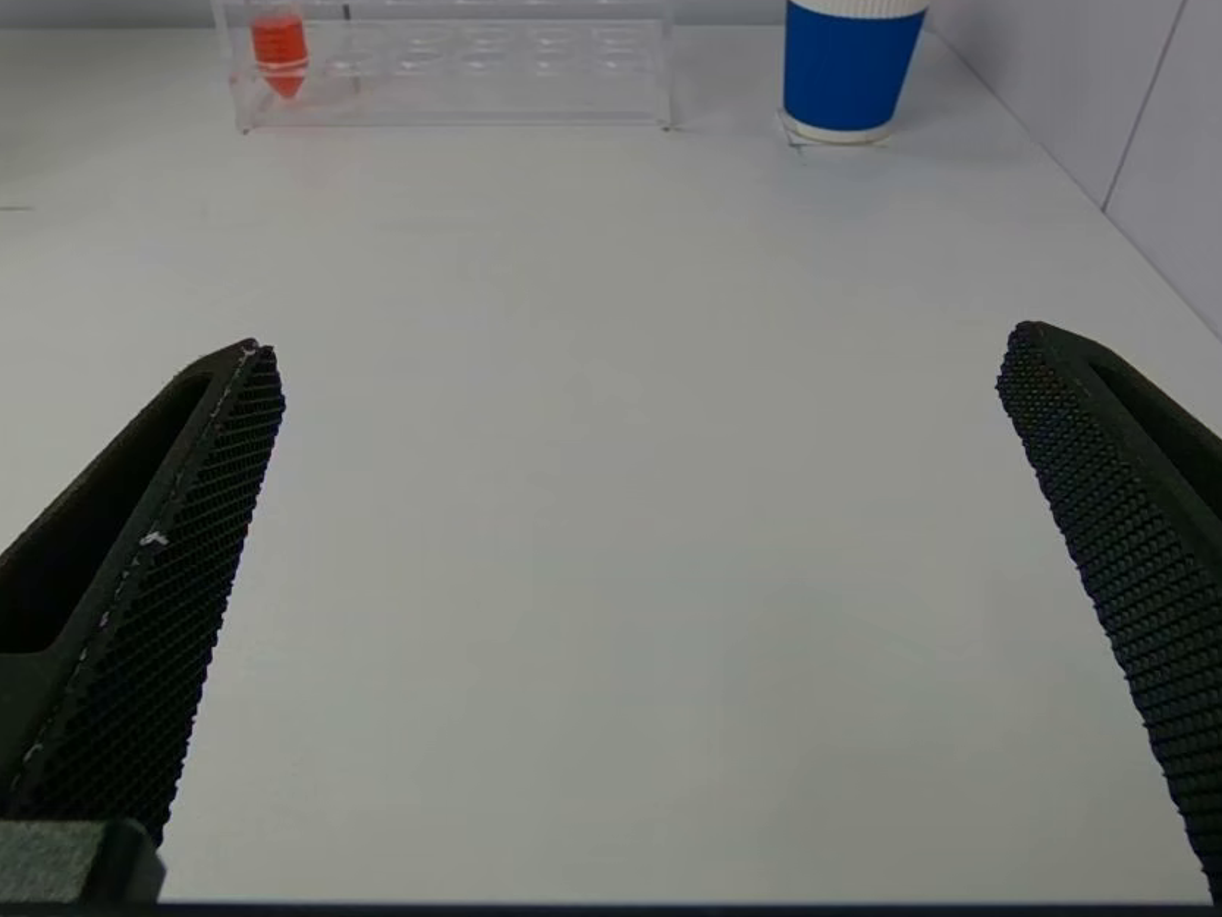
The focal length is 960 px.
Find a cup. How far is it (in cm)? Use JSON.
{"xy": [857, 5], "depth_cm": 44.9}
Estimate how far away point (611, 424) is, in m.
0.330
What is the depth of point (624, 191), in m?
0.462
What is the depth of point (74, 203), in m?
0.456
